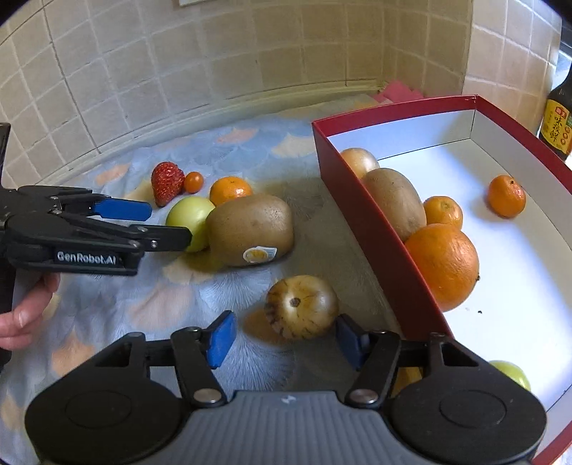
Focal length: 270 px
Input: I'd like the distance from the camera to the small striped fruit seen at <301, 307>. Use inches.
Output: 5.9 in
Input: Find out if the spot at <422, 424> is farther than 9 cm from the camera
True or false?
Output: False
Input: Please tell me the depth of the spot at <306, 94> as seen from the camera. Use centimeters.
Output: 37.8 cm
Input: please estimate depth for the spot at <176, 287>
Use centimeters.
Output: 20.5 cm
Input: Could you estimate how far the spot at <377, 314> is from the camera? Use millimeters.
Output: 176 mm
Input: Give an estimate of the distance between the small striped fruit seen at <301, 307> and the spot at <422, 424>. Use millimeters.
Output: 109 mm
